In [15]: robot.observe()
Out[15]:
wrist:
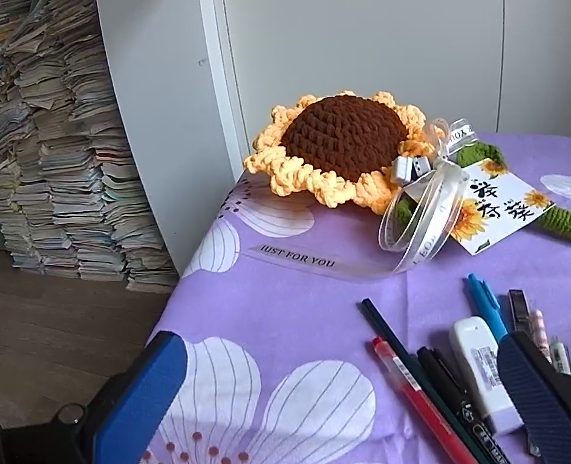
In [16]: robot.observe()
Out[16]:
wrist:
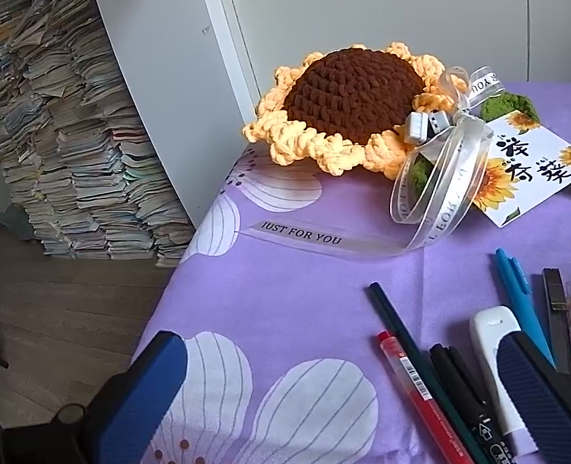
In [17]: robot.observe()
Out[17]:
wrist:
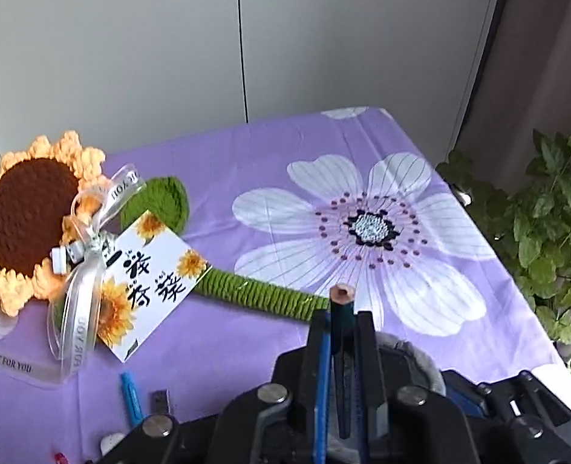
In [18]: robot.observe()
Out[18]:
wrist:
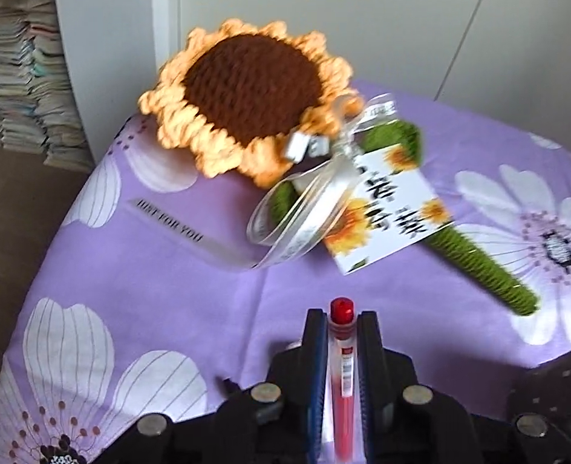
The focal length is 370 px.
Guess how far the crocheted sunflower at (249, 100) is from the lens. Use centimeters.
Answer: around 29.6 cm
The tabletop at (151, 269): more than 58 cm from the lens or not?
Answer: no
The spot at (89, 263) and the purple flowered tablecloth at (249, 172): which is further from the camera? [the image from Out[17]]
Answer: the purple flowered tablecloth at (249, 172)
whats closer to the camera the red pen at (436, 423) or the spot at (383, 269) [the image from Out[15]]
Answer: the red pen at (436, 423)
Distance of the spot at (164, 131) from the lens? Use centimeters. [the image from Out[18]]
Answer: around 29.8 cm
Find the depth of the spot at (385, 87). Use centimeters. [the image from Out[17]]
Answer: around 72.1 cm
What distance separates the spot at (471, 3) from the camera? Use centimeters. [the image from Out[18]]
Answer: around 47.6 cm
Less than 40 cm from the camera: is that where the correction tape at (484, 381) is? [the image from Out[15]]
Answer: yes
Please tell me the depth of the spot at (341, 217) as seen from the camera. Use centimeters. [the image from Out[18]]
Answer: around 27.9 cm
